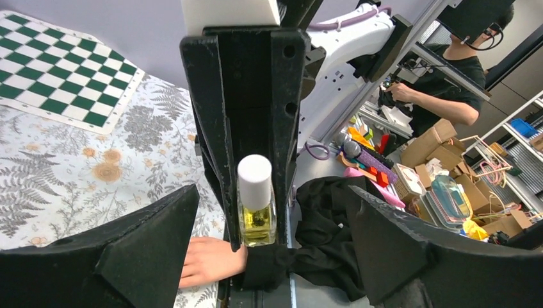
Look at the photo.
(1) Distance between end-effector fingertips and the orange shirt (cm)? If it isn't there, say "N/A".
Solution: N/A
